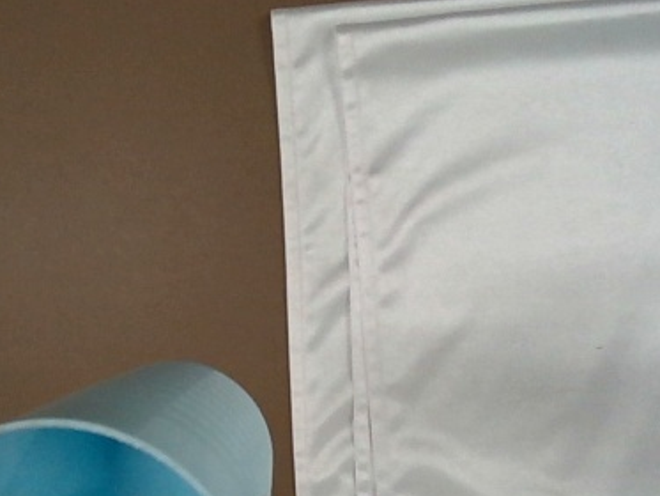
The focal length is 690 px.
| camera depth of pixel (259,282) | 47.9 centimetres. |
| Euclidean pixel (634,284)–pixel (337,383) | 21.6 centimetres. |
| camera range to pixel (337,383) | 47.7 centimetres. |
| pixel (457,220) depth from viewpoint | 47.9 centimetres. |
